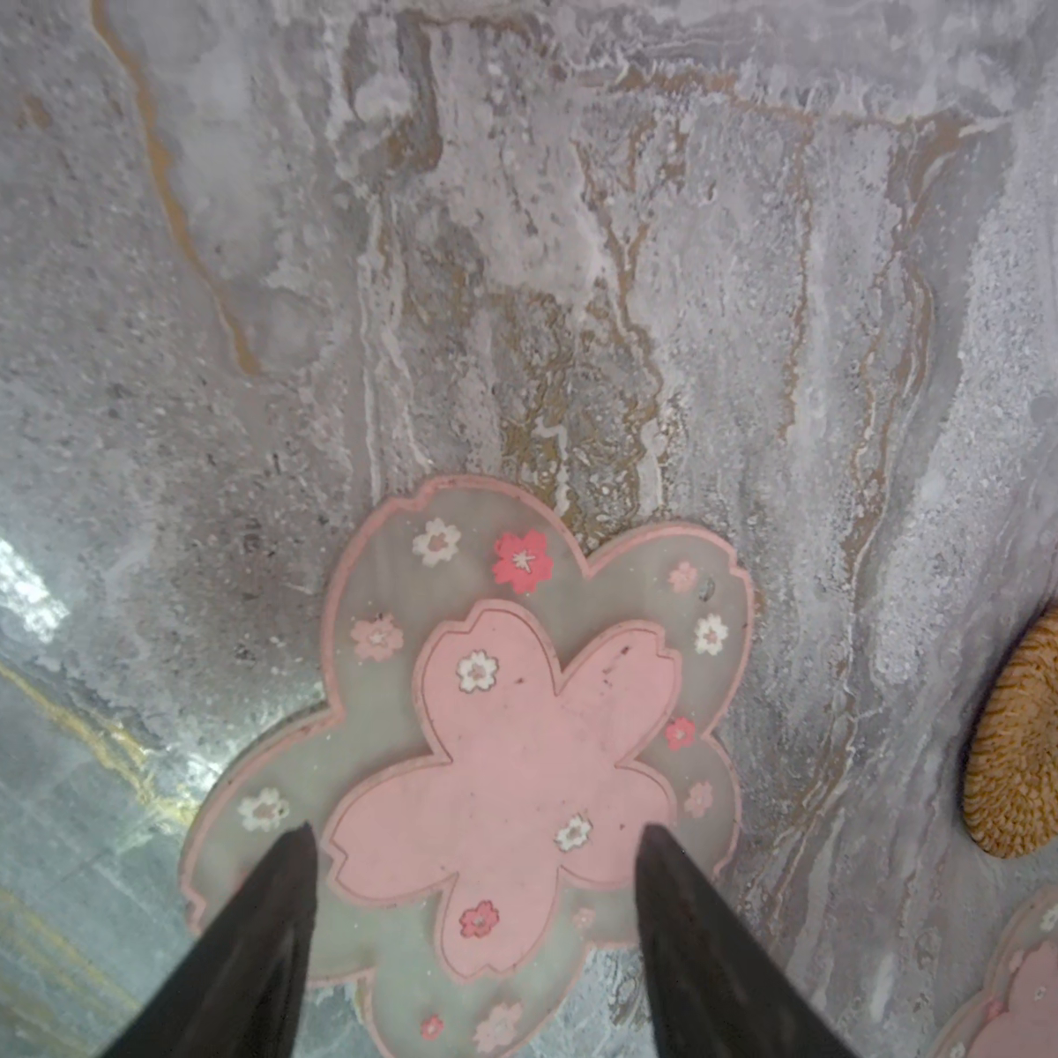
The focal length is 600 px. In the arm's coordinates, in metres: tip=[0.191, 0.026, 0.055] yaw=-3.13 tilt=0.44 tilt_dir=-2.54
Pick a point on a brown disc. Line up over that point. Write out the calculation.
Brown disc: at (1050, 729)
Spot straight below the gripper: (396, 710)
Offset right in the picture ≈ 0.267 m
Offset up in the picture ≈ -0.060 m
Picture right, in the arm's axes = (cos(yaw), sin(yaw)) = (cos(-3.13), sin(-3.13)) = (-1.000, -0.012)
Picture up, in the arm's axes = (-sin(yaw), cos(yaw)) = (0.012, -1.000)
Move = offset right × picture right + offset up × picture up = 0.267 × (-1.000, -0.012) + (-0.060) × (0.012, -1.000) = (-0.268, 0.057) m
Goal = tip + move = (0.191, 0.026) + (-0.268, 0.057) = (-0.077, 0.083) m
Distance to move = √((-0.268)² + 0.057²) = 0.274 m
Already lined up (within 0.02 m)? 0.274 ≥ 0.02, so no
